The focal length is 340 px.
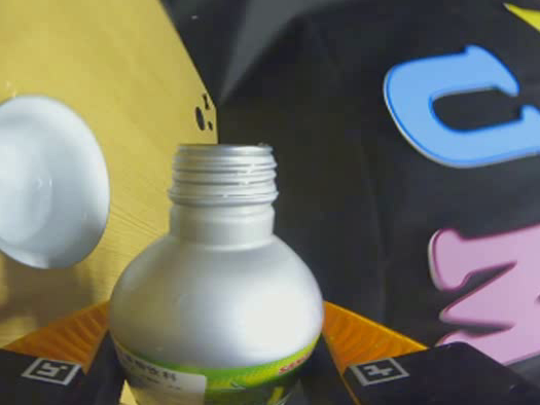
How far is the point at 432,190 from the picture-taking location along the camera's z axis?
2.163ft

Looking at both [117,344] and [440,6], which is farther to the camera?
[440,6]

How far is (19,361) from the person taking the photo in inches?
2.53

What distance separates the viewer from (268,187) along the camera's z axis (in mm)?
96

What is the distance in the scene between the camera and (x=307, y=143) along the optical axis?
733 millimetres

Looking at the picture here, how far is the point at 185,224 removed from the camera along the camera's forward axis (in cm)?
9.2

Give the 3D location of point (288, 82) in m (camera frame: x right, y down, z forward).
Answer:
(0.051, -0.309, 0.732)

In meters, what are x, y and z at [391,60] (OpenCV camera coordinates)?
(0.287, -0.356, 0.668)

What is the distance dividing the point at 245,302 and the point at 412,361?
0.056 m

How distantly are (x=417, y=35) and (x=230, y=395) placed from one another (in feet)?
2.759

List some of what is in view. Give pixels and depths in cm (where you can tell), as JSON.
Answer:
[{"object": "teacup", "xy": [33, 181]}, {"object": "bottle", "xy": [218, 294], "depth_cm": 8.5}]

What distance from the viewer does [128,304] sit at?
88 millimetres

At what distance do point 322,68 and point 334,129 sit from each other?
16.2cm

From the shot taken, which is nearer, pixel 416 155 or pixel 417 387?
pixel 417 387

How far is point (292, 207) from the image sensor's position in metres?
0.745

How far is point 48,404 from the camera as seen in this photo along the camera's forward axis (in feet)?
0.169
